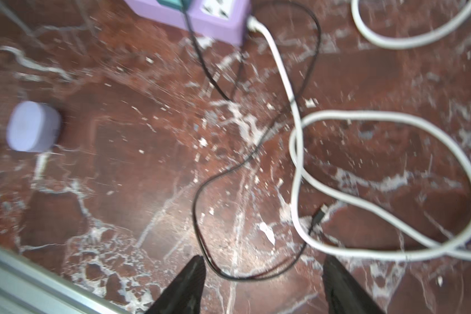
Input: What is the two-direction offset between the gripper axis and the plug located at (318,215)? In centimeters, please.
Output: The in-plane displacement from the gripper axis to the plug located at (318,215) amounts to 6.5 centimeters to the right and 7.2 centimeters down.
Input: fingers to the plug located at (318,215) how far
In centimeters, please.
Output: The plug located at (318,215) sits 14.7 centimeters from the gripper's fingertips.
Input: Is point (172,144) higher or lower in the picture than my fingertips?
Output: In the picture, point (172,144) appears higher than the fingertips.
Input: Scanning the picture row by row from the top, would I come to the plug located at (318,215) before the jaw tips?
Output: Yes.
